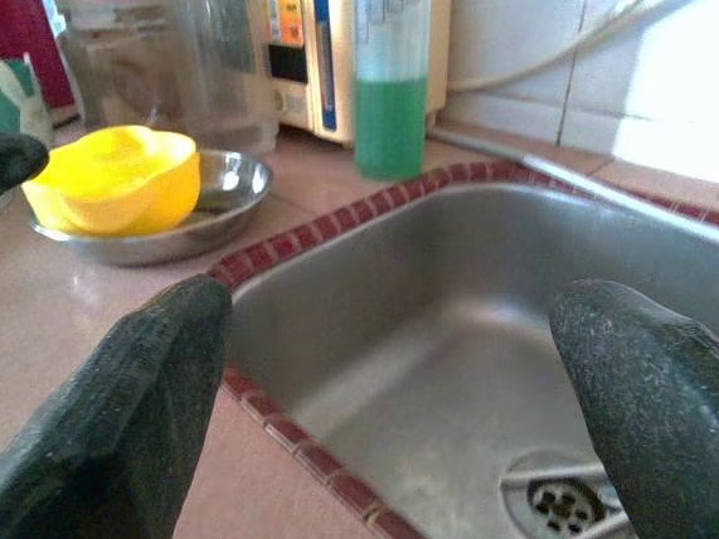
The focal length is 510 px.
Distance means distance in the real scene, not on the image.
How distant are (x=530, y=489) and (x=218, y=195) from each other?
304 mm

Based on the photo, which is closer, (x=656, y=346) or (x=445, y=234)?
(x=656, y=346)

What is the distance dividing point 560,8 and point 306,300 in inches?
13.41

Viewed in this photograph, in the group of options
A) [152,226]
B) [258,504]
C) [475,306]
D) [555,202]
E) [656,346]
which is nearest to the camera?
[656,346]

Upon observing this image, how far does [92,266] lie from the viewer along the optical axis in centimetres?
31.8

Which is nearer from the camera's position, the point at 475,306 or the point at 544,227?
the point at 544,227

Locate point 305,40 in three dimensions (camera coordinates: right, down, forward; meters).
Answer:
(-0.046, -0.196, 0.430)

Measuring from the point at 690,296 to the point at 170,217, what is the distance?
0.362 meters

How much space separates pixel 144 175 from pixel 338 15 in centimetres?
19.4

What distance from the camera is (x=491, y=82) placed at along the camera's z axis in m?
0.505

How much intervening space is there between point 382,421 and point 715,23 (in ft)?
1.276

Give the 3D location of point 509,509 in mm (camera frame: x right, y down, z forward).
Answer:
(101, 161, 339)

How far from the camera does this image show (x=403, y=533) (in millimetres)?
166

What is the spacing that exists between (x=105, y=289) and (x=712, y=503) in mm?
304

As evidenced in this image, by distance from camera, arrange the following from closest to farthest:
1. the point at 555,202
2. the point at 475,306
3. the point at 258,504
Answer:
the point at 258,504 → the point at 555,202 → the point at 475,306

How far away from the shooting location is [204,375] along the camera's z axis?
0.271 feet

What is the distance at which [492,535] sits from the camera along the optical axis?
0.326 m

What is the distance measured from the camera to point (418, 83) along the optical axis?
0.388m

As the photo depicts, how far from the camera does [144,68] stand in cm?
45.6

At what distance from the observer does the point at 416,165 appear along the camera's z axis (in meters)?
0.422

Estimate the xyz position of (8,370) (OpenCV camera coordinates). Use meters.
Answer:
(-0.168, 0.048, 0.238)

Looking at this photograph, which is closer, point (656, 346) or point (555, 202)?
point (656, 346)

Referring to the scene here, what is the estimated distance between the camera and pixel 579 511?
33.8 cm
